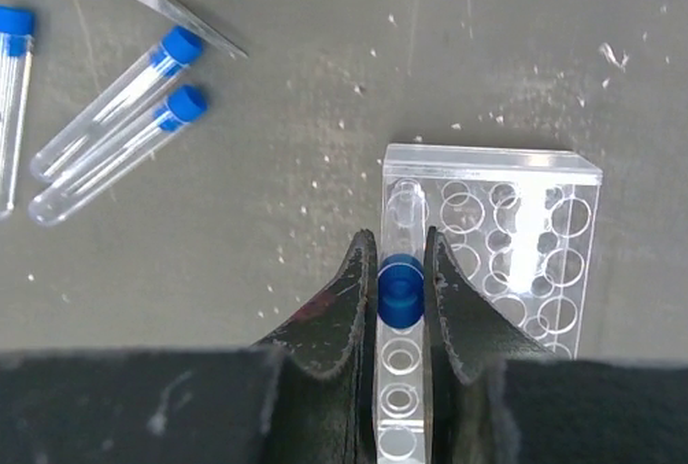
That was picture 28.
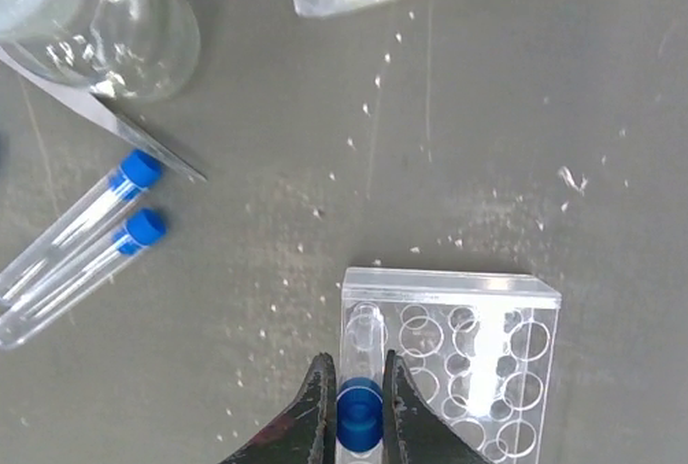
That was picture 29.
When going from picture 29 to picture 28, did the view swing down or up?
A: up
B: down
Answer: B
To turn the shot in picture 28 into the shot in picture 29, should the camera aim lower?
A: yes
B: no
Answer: B
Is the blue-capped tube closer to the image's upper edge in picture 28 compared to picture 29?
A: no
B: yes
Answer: B
